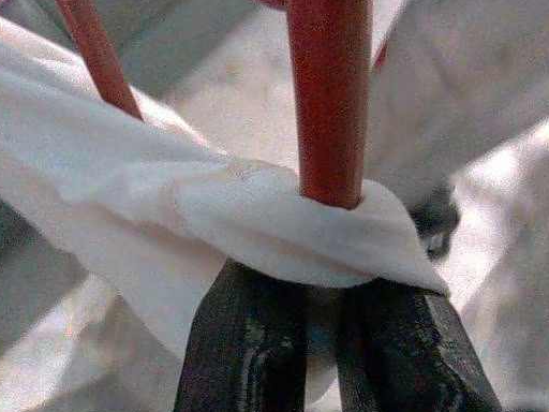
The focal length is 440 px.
Compare the depth of the point at (15, 6) and the point at (329, 275); which is closer to the camera?
1. the point at (329, 275)
2. the point at (15, 6)
Answer:
1. the point at (329, 275)
Distance of the point at (46, 390) from the lens?
1. 3643 mm
2. 1660 mm
3. 756 mm
4. 345 mm
Answer:
3. 756 mm
Farther one, the point at (278, 72) or the point at (516, 305)?
1. the point at (516, 305)
2. the point at (278, 72)
Answer:
2. the point at (278, 72)
What's the 3D distance the point at (491, 204) to the point at (278, 72)?
1. 469 mm
2. 253 mm
Answer:
1. 469 mm
the camera and the point at (300, 189) less than 40 mm apart?
1. No
2. Yes
Answer:
1. No
How far back from the lens is the point at (491, 204)?
1. 425 mm
2. 652 mm
Answer:
2. 652 mm
